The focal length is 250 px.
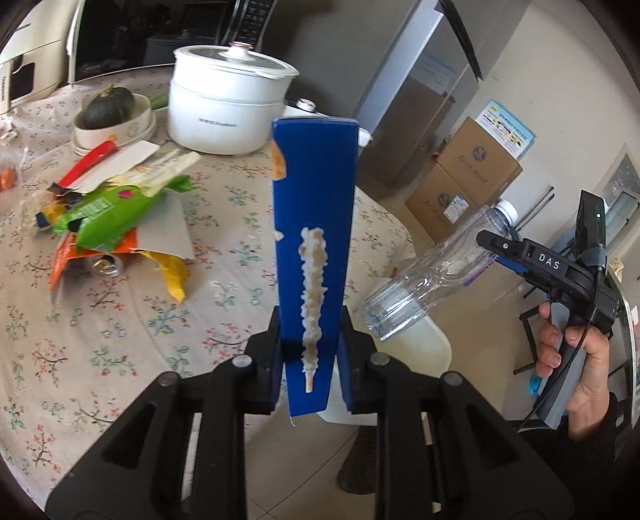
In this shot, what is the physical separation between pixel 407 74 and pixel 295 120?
562 mm

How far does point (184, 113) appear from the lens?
32.3cm

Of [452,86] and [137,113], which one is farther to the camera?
[452,86]

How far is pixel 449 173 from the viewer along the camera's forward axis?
995mm

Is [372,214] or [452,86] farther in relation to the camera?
[452,86]

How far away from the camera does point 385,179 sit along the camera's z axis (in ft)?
3.16

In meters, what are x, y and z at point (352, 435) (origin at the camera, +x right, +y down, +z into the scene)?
(0.104, 0.447, 0.472)

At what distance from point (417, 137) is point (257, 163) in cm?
68.6

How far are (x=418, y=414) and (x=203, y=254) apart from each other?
0.28 m

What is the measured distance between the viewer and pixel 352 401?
6.6 centimetres

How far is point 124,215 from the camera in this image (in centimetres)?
16.5

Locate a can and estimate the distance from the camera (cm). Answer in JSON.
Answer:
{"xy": [104, 265], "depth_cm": 19.5}

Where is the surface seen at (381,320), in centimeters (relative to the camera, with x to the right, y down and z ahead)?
(8.4, 8.0, 27.1)

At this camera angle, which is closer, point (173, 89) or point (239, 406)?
point (239, 406)

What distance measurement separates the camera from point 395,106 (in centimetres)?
50.3

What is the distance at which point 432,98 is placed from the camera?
1.990 feet

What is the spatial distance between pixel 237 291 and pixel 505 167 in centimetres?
113.6

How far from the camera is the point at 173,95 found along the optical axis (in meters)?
0.31
